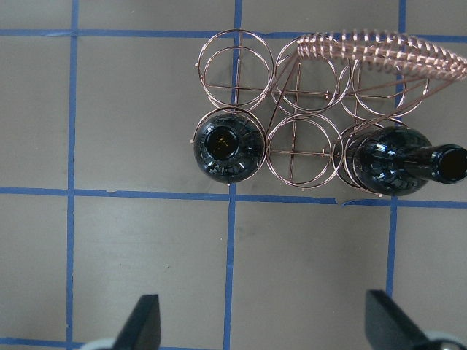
Query: Lateral offset direction of the bottle at 392,160 relative to the TCP: left or right?
Result: right
Query: Operator here: in the gripper camera, should I jog up or down to aim at the bottle at 392,160?
Result: up
Query: After a 40 cm push forward along its pointing axis, is the end effector still shy of the bottle at 392,160?
Result: no
